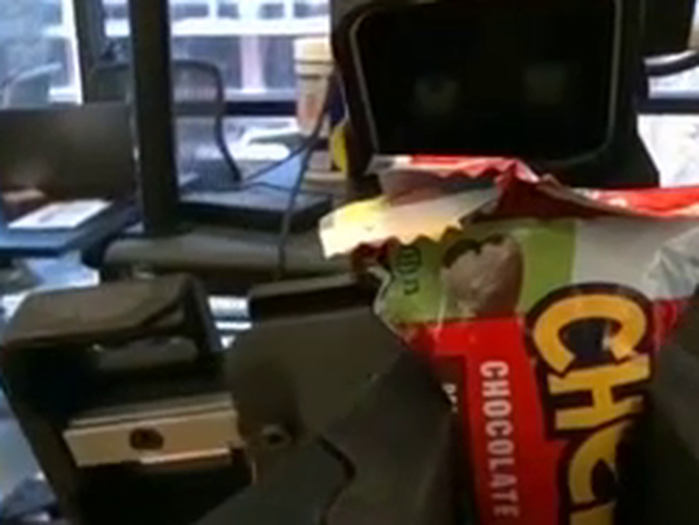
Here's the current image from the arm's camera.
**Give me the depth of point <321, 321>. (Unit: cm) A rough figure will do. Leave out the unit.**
16

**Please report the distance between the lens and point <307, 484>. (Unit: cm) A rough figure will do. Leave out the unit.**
7

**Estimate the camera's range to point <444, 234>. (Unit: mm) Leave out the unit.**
94

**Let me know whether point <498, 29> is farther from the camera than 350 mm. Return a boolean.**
False

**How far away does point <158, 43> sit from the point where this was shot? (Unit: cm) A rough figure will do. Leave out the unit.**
112

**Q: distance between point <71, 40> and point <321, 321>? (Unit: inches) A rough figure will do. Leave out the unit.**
144

